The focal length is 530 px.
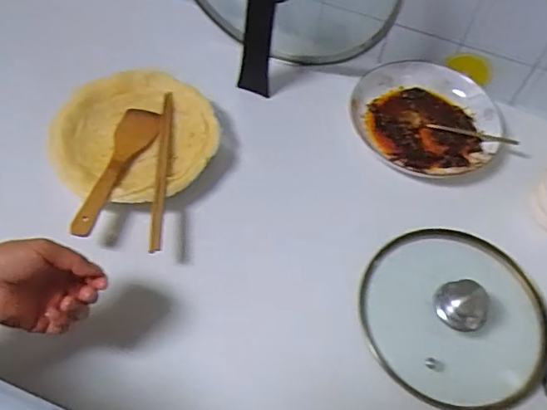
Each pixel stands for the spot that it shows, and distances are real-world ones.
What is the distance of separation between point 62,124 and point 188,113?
147mm

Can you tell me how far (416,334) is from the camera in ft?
1.99

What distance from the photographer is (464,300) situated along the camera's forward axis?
54.5 centimetres

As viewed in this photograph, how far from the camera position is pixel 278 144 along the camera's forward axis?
0.71m

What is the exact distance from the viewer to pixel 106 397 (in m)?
0.52

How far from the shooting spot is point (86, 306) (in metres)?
0.46

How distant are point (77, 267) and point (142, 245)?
148mm

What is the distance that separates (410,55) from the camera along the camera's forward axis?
742 mm

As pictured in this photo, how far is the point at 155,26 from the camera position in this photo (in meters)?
0.86

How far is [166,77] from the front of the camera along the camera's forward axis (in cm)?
68.3

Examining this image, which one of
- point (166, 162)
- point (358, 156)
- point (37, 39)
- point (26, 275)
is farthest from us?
point (37, 39)

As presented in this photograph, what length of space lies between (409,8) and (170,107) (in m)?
0.34

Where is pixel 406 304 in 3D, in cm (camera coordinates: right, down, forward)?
(15.1, 11.3, 60.8)

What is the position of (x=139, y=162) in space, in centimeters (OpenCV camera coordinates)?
(-15.6, -5.0, 62.2)

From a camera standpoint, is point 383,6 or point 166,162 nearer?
point 166,162

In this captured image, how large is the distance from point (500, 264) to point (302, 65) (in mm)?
379

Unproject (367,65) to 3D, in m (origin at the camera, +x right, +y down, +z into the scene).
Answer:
(0.132, -0.195, 0.750)

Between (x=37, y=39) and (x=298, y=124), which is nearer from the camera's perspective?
(x=298, y=124)

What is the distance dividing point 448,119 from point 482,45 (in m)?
0.11

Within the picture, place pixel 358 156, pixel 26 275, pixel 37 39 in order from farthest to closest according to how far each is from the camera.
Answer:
pixel 37 39
pixel 358 156
pixel 26 275

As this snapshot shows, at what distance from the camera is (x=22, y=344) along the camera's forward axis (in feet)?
1.69

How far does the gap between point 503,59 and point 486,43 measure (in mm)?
33
